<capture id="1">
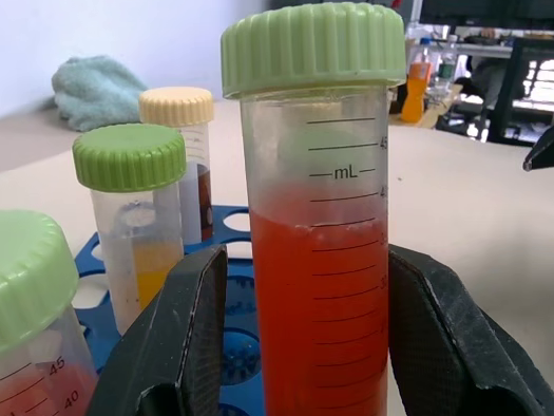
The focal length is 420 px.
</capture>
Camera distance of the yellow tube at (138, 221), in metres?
0.140
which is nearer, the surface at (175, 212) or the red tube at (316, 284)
red tube at (316, 284)
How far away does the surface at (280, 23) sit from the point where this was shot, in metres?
0.071
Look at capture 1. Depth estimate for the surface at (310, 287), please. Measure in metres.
0.080
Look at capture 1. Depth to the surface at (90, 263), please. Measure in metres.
0.204
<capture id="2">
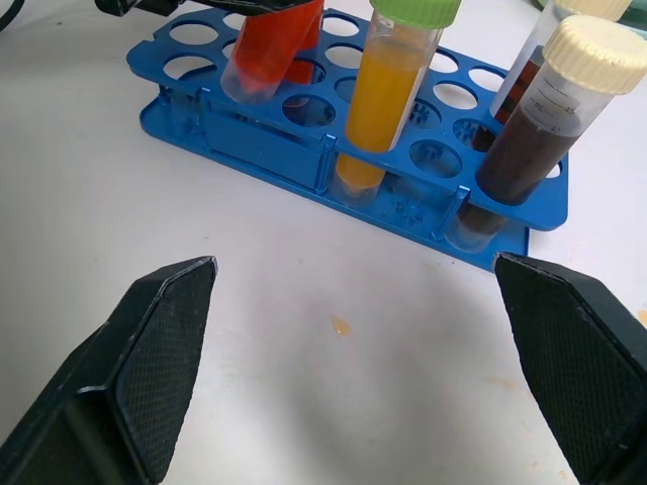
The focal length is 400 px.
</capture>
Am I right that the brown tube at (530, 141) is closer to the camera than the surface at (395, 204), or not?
Yes
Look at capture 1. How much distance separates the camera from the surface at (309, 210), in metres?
0.079
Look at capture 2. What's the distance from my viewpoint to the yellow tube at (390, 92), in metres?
0.173
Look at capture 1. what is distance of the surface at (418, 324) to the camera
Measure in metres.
0.075
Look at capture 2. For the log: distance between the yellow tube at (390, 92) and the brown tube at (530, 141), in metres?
0.063
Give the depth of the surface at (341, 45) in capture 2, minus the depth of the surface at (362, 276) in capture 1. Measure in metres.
0.176
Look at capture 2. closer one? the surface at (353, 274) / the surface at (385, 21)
surface at (385, 21)
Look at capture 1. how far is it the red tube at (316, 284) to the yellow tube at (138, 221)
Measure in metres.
0.082
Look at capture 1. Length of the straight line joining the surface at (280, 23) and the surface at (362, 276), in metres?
0.048
